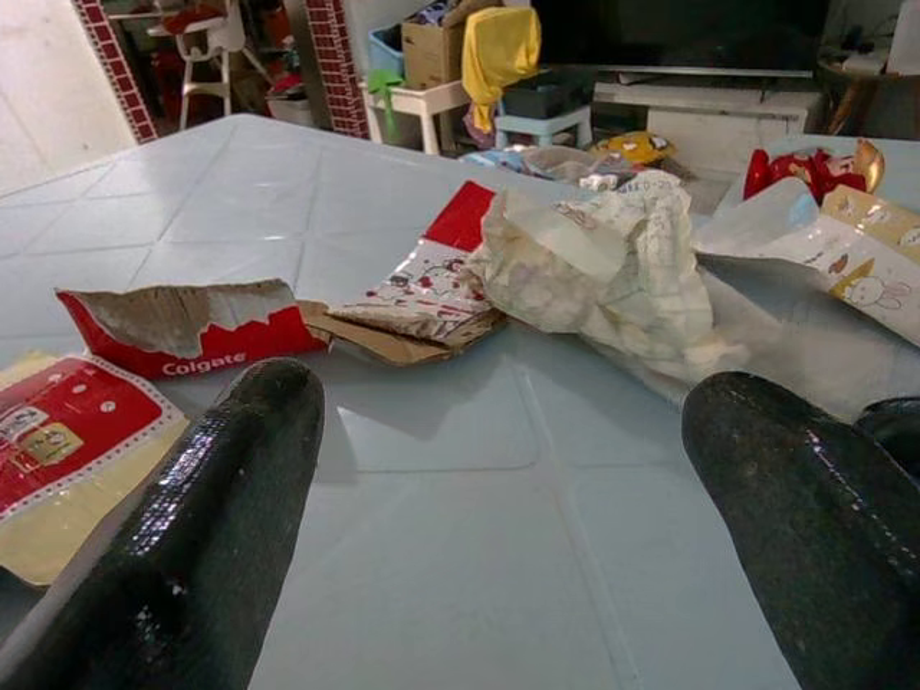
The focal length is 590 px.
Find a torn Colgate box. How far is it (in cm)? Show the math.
Pixel: (189, 324)
Endpoints: (82, 336), (308, 323)
Size in pixels = √((308 − 82)² + (336 − 323)²) = 226 px
Real size ≈ 10.8 cm
Depth = focal length × real size / size in pixels = 590 × 10.8 / 226 = 28.2 cm
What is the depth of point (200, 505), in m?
0.064
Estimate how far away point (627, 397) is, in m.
0.239
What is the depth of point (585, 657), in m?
0.159
